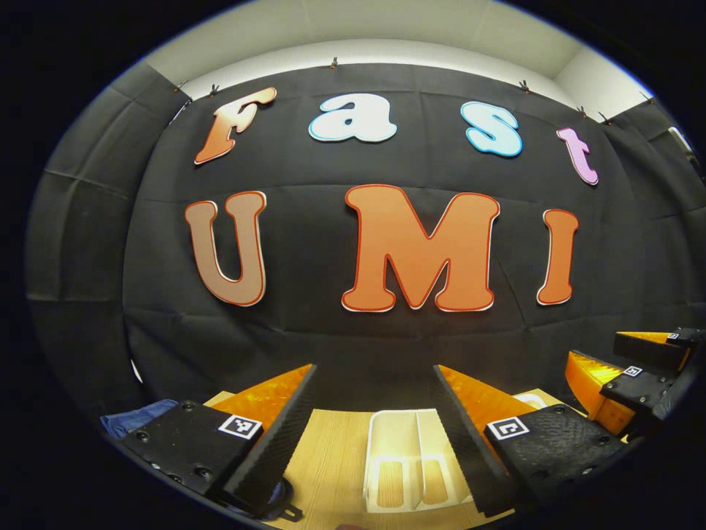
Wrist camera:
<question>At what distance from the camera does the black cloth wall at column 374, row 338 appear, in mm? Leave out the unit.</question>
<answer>529</answer>
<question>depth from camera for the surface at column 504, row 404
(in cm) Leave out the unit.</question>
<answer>7.4</answer>
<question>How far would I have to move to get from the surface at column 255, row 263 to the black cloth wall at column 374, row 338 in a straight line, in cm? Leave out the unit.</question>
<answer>34.1</answer>
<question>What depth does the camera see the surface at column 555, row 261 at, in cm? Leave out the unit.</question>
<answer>42.5</answer>
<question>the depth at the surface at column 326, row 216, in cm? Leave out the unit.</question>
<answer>49.3</answer>
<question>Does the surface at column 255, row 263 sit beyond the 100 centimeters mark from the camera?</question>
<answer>Nope</answer>
